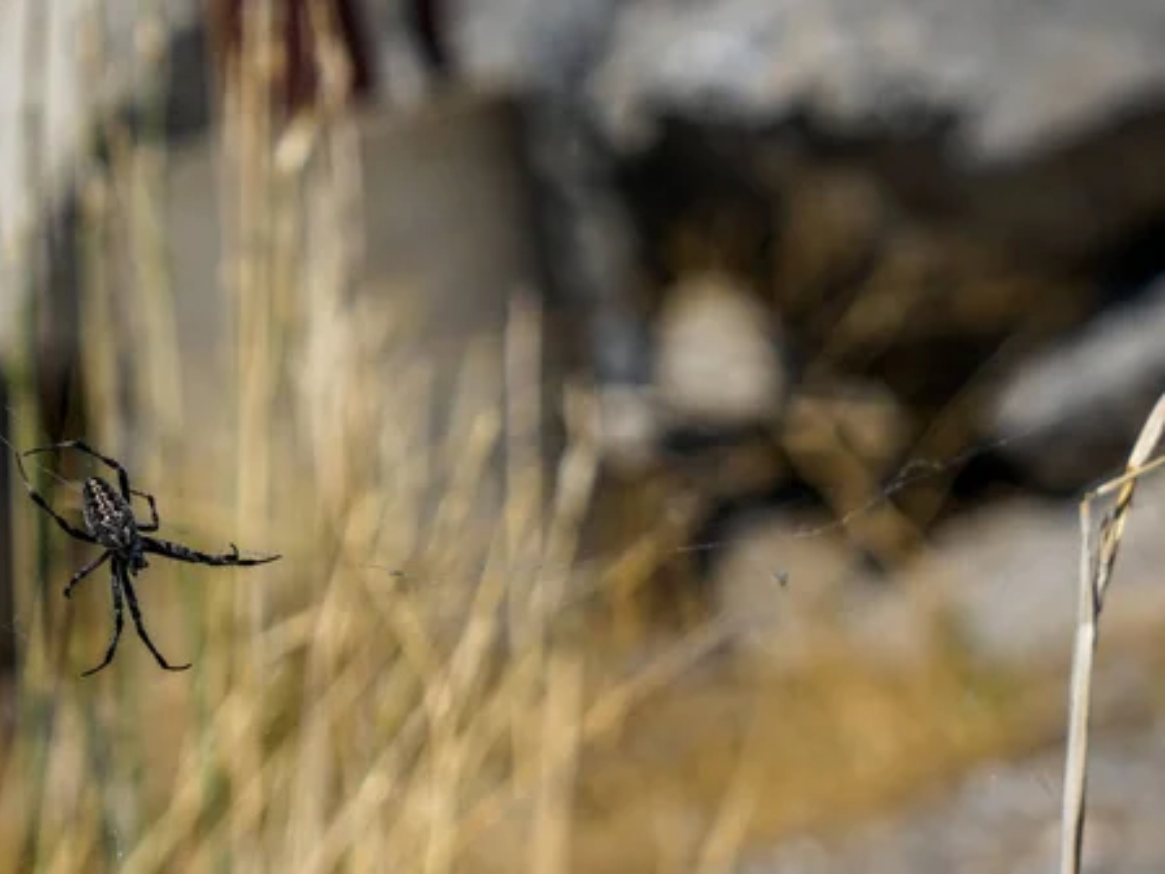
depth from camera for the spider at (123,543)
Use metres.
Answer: 0.526 m
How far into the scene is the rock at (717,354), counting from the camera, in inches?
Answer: 112.7 in
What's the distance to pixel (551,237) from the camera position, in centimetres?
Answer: 274.3 cm
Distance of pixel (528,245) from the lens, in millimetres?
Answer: 2675 mm
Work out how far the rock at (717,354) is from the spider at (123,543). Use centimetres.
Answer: 236.7 cm
